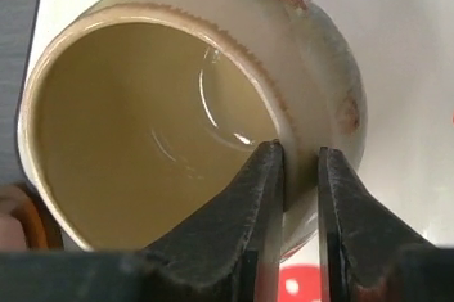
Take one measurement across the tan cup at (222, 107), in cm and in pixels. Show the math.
Physical size ≈ 10.0 cm
Opposite edges: (21, 105), (364, 109)
Apparent size = √((364 - 21)² + (109 - 105)²) = 343 px
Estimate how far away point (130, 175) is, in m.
0.19
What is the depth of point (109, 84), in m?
0.18
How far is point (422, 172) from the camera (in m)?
0.24
